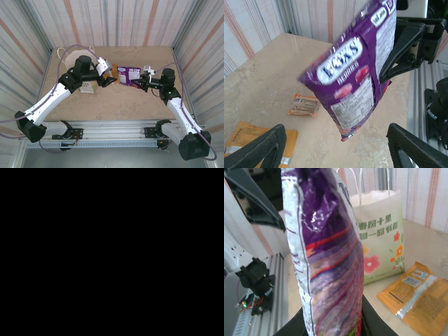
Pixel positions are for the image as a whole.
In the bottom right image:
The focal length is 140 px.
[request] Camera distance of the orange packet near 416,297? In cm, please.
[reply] 35.0 cm
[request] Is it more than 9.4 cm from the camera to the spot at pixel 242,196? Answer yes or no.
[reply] yes
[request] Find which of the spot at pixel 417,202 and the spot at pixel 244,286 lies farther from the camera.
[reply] the spot at pixel 417,202
